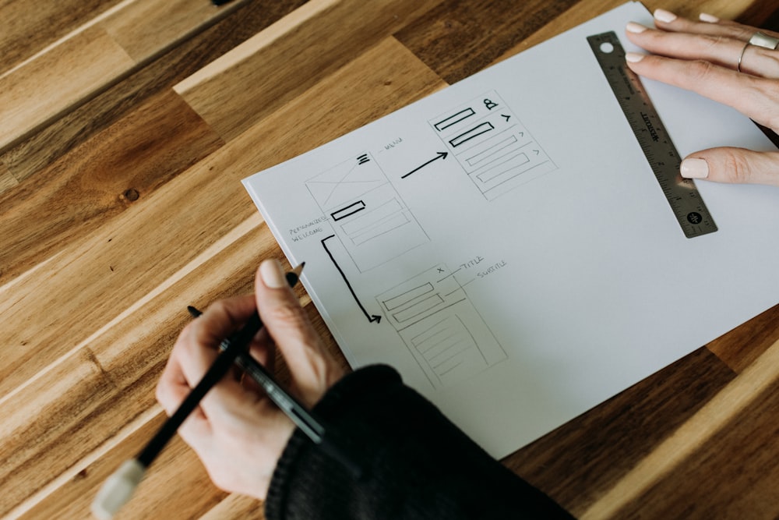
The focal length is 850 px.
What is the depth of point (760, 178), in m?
0.563
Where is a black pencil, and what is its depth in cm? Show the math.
Location: (291, 407)
Edge pixels: (188, 305), (360, 475)
Apparent size = √((360 − 188)² + (475 − 305)²) = 242 px
True size ≈ 12.8 cm
Distance from the camera = focal length × true size ÷ apparent size = 850 × 12.8 ÷ 242 = 45.0 cm
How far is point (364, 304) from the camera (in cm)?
52.8
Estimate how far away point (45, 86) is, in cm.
60.7
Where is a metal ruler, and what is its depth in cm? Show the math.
Location: (651, 137)
Edge pixels: (598, 34), (703, 234)
Apparent size = √((703 − 598)² + (234 − 34)²) = 226 px
True size ≈ 15.6 cm
Distance from the camera = focal length × true size ÷ apparent size = 850 × 15.6 ÷ 226 = 58.7 cm
